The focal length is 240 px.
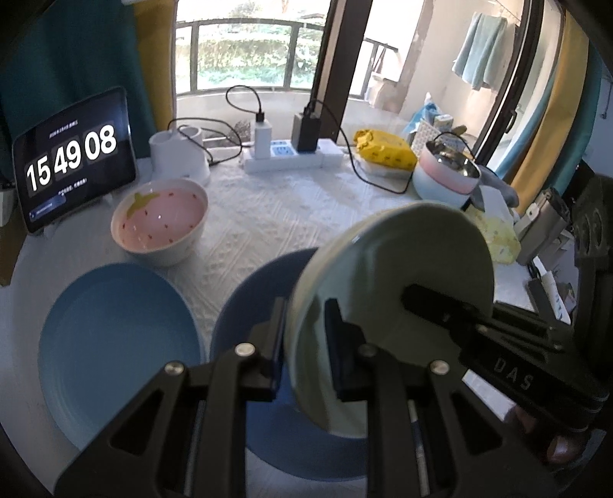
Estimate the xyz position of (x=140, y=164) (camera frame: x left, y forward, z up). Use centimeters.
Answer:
(30.4, 33.6, 15.4)

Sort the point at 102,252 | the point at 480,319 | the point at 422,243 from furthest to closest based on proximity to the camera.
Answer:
the point at 102,252 > the point at 422,243 > the point at 480,319

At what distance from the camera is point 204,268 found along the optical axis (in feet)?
0.80

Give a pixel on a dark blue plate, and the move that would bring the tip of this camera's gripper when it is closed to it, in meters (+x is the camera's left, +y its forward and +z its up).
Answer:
[245,307], offset (0.038, 0.014, -0.004)

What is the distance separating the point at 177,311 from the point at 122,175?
0.26 m

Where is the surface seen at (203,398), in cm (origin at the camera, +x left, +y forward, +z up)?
(3.6, 6.5, -5.3)

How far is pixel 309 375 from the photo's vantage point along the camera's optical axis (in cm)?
10.2

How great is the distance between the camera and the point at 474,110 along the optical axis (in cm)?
147.6

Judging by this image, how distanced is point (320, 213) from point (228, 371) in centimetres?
28.4

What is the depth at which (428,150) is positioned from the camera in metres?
0.32

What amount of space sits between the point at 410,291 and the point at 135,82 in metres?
0.44

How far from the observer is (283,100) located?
1520 mm

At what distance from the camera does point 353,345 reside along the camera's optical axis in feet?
0.27

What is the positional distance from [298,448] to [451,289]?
16.7 cm

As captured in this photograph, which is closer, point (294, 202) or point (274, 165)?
point (294, 202)

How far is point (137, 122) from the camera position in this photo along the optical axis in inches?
10.87

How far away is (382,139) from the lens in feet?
1.32

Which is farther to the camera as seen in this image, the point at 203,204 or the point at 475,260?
the point at 203,204
